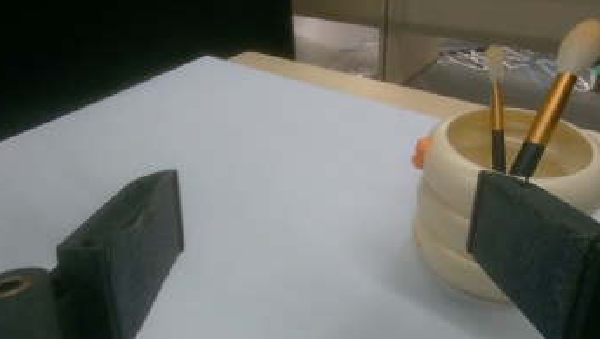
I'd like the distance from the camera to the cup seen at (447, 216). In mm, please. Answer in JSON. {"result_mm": 241}
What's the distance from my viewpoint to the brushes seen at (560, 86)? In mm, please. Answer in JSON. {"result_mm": 238}
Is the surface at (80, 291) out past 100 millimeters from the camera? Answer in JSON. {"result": false}
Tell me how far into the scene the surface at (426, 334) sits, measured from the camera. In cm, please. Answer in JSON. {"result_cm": 24.3}
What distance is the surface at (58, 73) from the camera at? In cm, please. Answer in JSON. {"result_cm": 93.6}
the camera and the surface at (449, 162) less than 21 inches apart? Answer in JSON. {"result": true}
